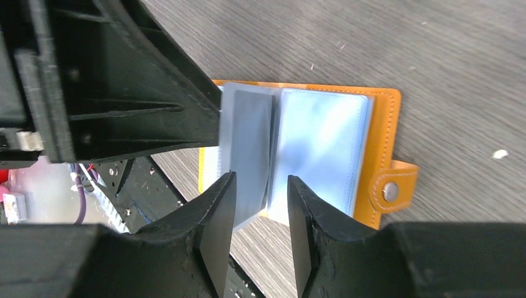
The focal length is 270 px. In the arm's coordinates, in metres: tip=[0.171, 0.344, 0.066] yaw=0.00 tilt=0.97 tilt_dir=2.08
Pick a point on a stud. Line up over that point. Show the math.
Stud: pixel (391, 191)
Spot straight below the gripper: (303, 168)
Error right in the picture ~ 0.065 m
Error up in the picture ~ -0.001 m
Picture right, in the arm's axes = (cos(yaw), sin(yaw)) = (cos(0.00), sin(0.00)) = (1.000, 0.000)
Picture up, in the arm's axes = (-sin(yaw), cos(yaw)) = (0.000, 1.000)
Move = error right * picture right + error up * picture up = 0.065 * (1.000, 0.000) + (-0.001) * (0.000, 1.000) = (0.065, -0.001) m
Goal = tip + move = (0.171, 0.344) + (0.065, -0.001) = (0.236, 0.343) m
Distance to move = sqrt(0.065**2 + (-0.001)**2) = 0.065 m
Lined up before moving (within 0.02 m)? 0.065 >= 0.02, so no
